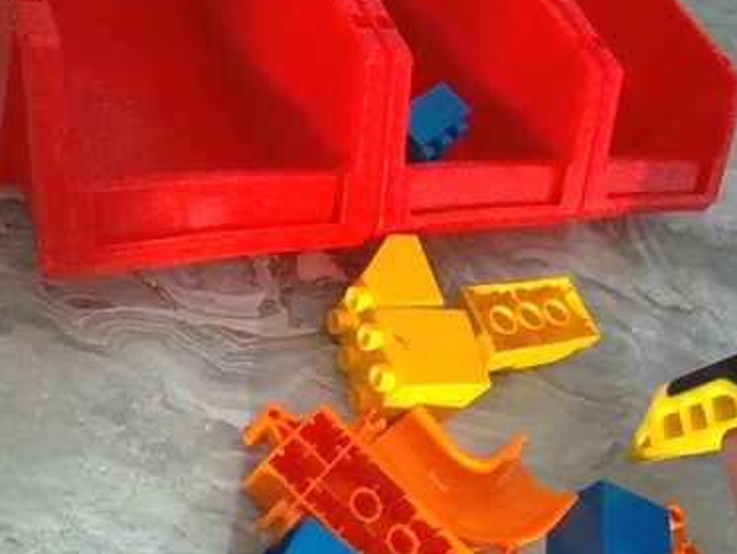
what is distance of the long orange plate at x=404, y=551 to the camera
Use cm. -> 23.5
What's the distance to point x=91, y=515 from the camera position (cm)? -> 21.6
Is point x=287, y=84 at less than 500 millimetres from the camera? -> yes
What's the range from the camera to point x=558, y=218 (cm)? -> 36.0
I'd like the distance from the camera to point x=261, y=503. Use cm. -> 23.9
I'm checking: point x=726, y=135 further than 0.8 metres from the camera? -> no
